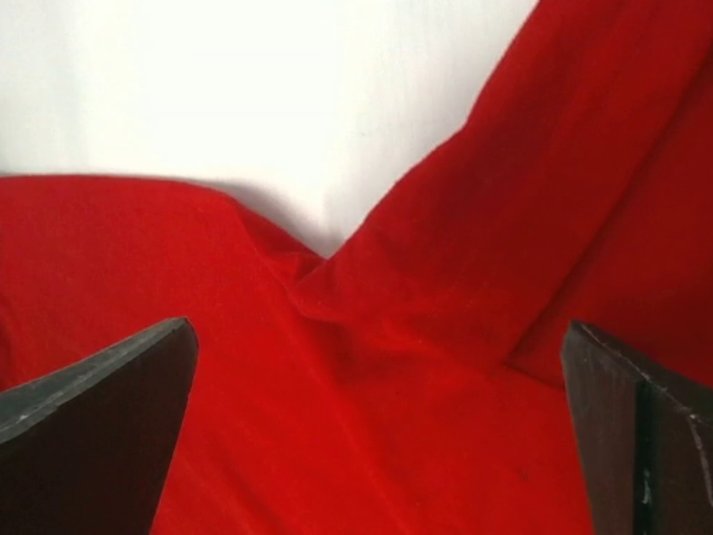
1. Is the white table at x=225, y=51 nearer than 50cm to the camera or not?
Yep.
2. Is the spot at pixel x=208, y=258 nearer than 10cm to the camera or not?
Nope.
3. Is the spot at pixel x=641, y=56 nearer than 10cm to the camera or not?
Nope.
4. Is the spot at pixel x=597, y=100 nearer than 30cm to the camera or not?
Yep.
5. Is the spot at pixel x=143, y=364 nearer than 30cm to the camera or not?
Yep.
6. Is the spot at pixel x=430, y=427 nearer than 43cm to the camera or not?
Yep.
